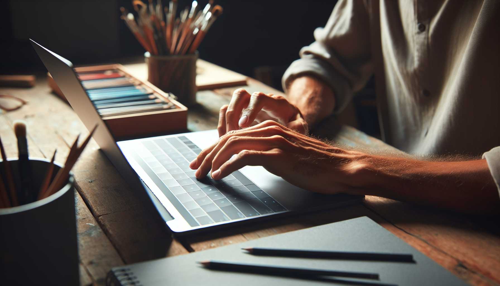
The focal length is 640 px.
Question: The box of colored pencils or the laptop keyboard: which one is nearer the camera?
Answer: The laptop keyboard

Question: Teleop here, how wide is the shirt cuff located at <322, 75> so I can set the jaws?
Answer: 11.8 cm

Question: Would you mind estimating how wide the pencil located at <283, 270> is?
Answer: 0.7 cm

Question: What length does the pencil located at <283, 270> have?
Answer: 15.6 cm

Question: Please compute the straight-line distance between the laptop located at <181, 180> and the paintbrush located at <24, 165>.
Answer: 19.5 cm

